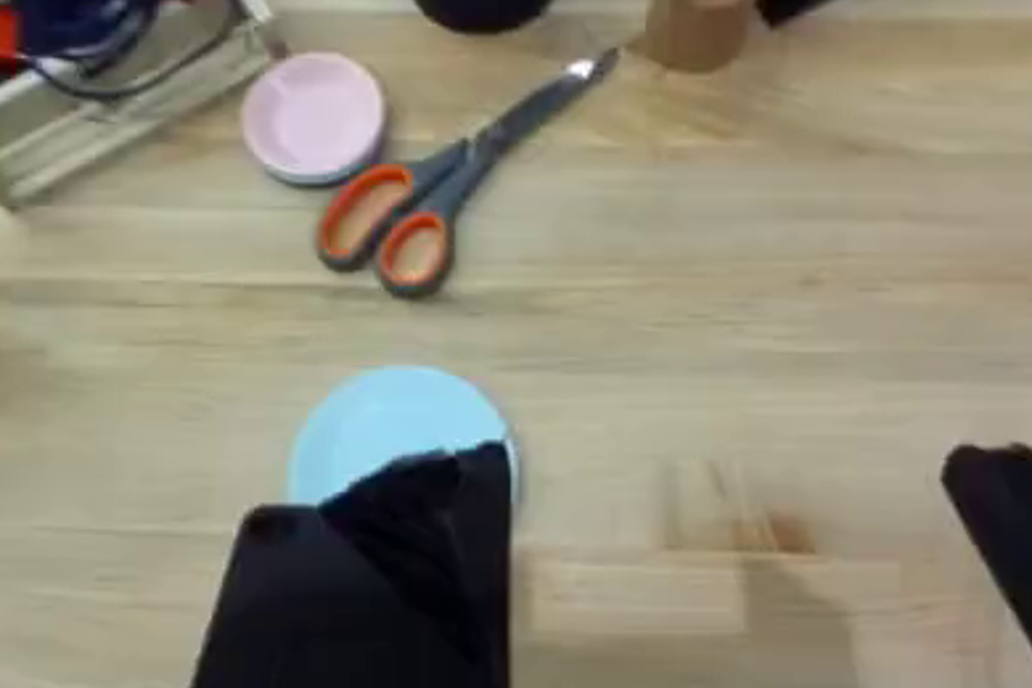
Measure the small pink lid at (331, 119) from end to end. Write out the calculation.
Actual span ~ 7.8 cm
Edge pixels: (244, 119), (382, 119)
Apparent span = 382 - 244 = 138 px
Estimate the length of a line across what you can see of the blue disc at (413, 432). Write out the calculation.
Actual span ~ 10.9 cm
Edge pixels: (294, 439), (505, 428)
Apparent span = sqrt((505 - 294)**2 + (439 - 428)**2) = 211 px
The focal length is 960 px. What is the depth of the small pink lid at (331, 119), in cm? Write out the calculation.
Distance = focal length * actual span / apparent span = 960 * 7.8 / 138 = 54.3 cm
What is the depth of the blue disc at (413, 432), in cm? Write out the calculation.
Distance = focal length * actual span / apparent span = 960 * 10.9 / 211 = 49.6 cm
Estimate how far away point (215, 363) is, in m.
0.515
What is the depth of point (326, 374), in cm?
51.2
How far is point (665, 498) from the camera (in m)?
0.484
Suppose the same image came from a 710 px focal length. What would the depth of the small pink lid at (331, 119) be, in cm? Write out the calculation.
Distance = focal length * actual span / apparent span = 710 * 7.8 / 138 = 40.1 cm
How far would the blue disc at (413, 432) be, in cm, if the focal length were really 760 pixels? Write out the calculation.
Distance = focal length * actual span / apparent span = 760 * 10.9 / 211 = 39.3 cm
